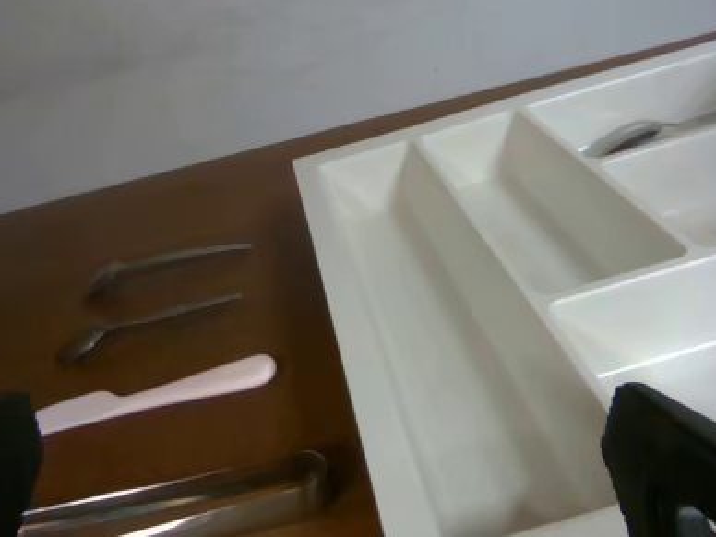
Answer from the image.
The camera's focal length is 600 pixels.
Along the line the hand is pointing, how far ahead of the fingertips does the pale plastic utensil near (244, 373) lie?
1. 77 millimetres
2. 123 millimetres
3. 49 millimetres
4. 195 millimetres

4. 195 millimetres

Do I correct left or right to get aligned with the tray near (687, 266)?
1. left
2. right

2. right

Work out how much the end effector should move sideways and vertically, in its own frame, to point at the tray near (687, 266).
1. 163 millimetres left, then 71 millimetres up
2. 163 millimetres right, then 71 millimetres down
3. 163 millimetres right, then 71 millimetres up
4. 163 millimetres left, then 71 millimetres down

2. 163 millimetres right, then 71 millimetres down

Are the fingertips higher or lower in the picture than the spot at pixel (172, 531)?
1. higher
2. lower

1. higher

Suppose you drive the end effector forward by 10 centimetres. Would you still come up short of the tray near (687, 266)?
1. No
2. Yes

2. Yes

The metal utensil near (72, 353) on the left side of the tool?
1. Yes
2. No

1. Yes

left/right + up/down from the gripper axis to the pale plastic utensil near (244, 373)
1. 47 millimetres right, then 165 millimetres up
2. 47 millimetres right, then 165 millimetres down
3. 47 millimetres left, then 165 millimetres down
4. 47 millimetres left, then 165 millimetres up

3. 47 millimetres left, then 165 millimetres down

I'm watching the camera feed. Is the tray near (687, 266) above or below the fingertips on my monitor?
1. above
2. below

1. above

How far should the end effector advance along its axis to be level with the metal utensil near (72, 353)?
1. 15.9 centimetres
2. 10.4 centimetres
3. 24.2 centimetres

3. 24.2 centimetres

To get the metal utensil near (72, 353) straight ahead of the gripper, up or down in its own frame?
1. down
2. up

1. down

